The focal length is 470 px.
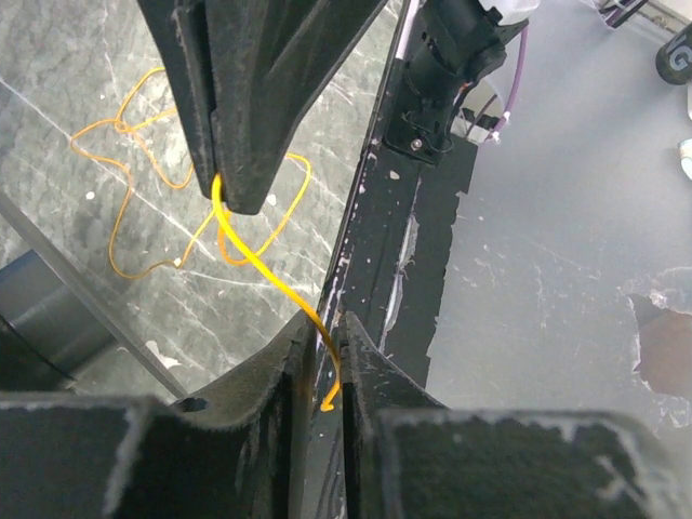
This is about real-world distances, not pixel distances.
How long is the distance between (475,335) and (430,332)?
0.171 feet

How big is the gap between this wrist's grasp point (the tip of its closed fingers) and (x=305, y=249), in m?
0.310

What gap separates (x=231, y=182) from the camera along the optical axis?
4.55 inches

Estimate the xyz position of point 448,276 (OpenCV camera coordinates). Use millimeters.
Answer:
(108, 18, 492)

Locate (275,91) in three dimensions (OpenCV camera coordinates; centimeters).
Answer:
(-1.6, -3.9, 10.9)

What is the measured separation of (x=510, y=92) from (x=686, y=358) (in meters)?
0.394

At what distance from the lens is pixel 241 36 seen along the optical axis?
8.7cm

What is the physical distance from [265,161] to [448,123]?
445mm

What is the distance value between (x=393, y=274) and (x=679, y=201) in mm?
447

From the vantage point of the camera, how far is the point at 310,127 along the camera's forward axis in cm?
48.9

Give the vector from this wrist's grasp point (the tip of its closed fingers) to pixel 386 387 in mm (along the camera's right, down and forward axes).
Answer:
(13, 5, -66)

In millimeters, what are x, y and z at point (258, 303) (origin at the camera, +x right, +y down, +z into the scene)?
(-80, 40, 431)

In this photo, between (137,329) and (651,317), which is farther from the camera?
(651,317)

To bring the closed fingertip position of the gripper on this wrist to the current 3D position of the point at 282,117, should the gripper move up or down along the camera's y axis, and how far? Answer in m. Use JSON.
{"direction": "up", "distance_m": 0.054}

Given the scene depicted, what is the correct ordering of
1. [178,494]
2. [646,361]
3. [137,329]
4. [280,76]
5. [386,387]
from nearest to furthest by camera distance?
[178,494]
[386,387]
[280,76]
[137,329]
[646,361]

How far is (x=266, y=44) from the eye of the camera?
96 millimetres

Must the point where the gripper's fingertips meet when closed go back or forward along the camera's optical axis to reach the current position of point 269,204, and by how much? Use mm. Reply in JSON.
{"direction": "forward", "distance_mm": 306}

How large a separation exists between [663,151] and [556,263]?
271 millimetres

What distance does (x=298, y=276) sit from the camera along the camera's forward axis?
0.448m

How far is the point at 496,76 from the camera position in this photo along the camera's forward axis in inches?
22.86

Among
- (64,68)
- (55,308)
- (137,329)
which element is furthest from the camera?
(64,68)

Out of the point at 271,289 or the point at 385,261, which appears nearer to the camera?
the point at 271,289

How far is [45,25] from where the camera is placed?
43.1 centimetres

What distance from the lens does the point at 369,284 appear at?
467mm

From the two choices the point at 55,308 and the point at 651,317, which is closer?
the point at 55,308

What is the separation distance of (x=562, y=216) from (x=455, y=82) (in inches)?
8.33

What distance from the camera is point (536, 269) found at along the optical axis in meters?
0.530
